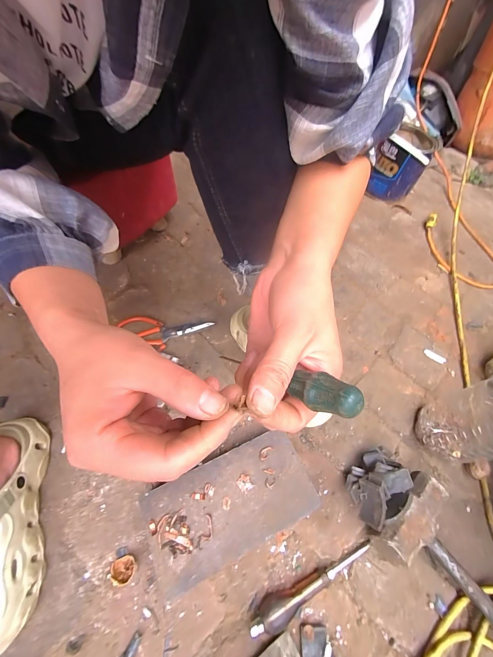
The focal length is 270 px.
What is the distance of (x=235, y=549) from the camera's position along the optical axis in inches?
13.25

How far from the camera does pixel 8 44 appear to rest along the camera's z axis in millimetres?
157

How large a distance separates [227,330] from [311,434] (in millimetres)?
255

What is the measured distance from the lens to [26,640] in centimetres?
31.7

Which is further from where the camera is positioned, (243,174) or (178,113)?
(243,174)

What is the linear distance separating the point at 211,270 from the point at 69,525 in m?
0.516

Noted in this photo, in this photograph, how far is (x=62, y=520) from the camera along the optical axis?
0.383 meters

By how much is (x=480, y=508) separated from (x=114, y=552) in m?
0.551

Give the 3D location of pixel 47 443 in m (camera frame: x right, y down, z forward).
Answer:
(-0.309, 0.178, 0.423)

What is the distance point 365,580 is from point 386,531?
0.076 metres

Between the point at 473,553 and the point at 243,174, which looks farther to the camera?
the point at 473,553

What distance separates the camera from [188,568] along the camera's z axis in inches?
12.81

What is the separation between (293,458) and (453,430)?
27.9 centimetres

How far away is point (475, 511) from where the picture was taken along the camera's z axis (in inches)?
16.92

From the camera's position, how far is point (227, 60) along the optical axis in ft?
0.633

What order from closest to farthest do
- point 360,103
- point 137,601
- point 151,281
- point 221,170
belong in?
point 360,103
point 221,170
point 137,601
point 151,281

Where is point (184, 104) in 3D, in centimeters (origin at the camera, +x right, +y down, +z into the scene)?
(-4.8, -17.3, 21.1)

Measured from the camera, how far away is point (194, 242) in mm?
695

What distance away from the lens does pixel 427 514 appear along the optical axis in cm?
38.4

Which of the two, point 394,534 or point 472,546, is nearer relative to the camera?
point 394,534

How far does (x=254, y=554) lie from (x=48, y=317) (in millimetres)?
404

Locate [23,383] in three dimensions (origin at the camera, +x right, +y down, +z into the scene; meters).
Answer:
(-0.390, 0.096, 0.478)

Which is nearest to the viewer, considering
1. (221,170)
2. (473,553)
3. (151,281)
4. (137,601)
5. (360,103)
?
(360,103)
